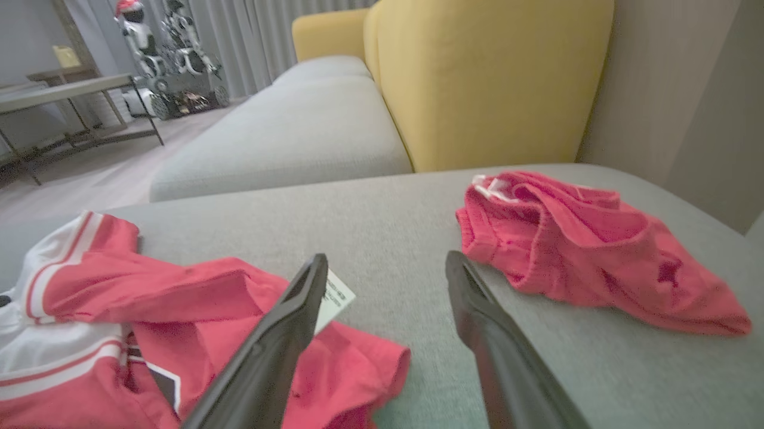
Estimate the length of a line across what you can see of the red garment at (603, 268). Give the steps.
Physical size ≈ 7.3 cm
Endpoints: (594, 306), (621, 200)
Apparent size = √((621 − 594)² + (306 − 200)²) = 109 px
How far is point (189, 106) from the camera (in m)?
2.785
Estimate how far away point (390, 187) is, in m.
0.382
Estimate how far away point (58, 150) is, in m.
2.164
